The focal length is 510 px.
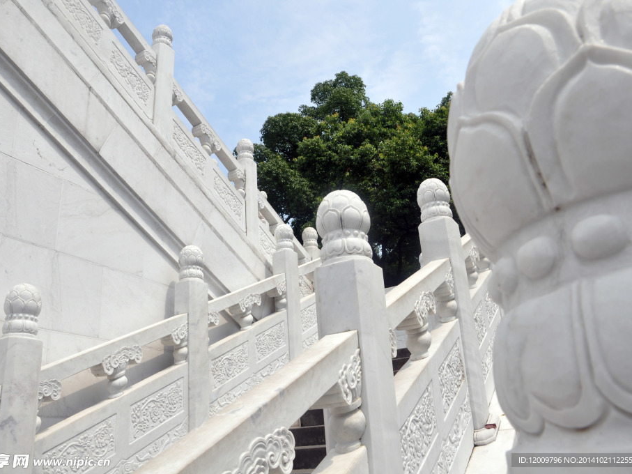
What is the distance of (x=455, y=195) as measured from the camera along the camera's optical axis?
1336 mm

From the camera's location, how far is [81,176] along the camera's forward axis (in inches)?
215

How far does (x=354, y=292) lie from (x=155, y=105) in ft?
16.6

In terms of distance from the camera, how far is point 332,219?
282cm

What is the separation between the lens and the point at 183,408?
15.8ft

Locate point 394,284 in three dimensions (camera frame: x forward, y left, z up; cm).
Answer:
(1873, -289, -172)

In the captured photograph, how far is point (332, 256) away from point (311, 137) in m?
19.7

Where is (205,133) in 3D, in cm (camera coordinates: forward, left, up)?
(761, 163, 154)

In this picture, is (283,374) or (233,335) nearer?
(283,374)

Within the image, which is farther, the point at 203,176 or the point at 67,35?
the point at 203,176

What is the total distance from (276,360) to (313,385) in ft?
13.0

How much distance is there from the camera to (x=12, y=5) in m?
5.09

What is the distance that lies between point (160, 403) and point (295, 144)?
1903cm

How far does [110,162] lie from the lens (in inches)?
224

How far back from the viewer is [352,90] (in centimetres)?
2463

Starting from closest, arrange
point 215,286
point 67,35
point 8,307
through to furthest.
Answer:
point 8,307, point 67,35, point 215,286

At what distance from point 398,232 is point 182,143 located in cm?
1174

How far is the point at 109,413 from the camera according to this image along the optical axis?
408 centimetres

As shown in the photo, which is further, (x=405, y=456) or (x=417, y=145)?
(x=417, y=145)

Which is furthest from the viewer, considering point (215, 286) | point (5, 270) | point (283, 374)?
point (215, 286)

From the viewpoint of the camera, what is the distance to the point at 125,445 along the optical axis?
413cm

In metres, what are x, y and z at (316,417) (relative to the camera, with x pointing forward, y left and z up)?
(4.66, -0.01, -1.65)

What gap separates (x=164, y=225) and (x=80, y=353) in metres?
2.31
